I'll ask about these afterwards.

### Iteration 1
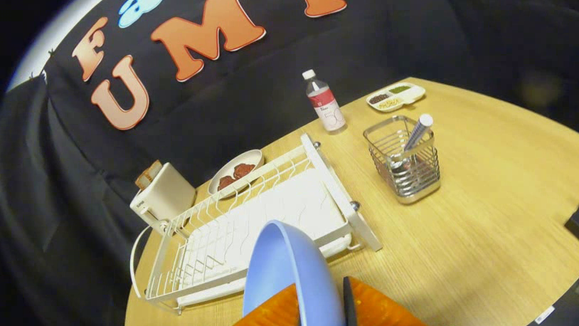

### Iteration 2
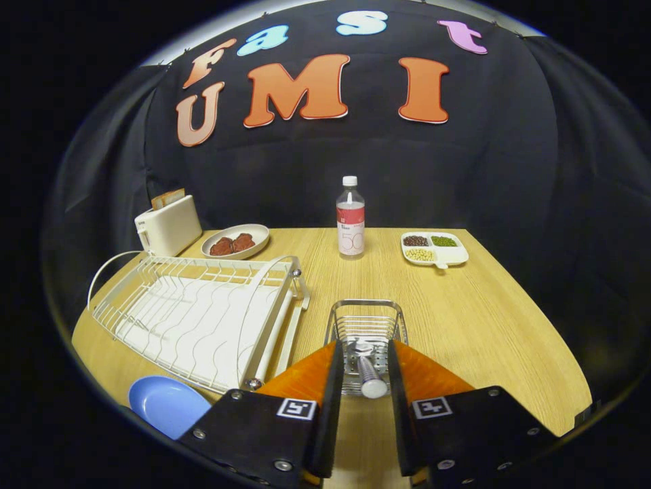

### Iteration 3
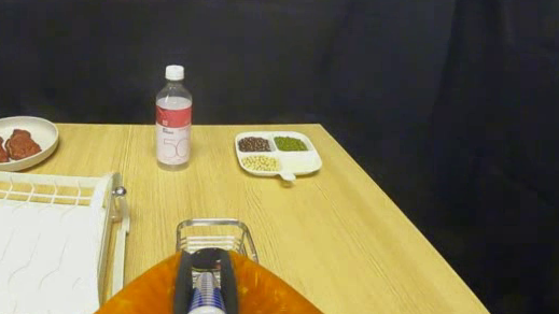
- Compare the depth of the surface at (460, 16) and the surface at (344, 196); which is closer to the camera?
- the surface at (344, 196)
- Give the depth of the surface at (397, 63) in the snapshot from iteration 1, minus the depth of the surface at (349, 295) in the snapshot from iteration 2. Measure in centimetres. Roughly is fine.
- 35 cm
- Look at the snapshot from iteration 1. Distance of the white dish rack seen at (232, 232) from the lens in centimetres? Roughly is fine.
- 44 cm
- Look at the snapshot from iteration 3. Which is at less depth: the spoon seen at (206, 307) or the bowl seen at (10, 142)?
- the spoon
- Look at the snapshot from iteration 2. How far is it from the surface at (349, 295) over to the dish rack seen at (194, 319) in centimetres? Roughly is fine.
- 28 cm
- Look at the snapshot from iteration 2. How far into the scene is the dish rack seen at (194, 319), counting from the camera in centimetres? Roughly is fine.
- 31 cm
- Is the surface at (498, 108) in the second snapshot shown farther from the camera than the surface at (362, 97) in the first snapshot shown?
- no
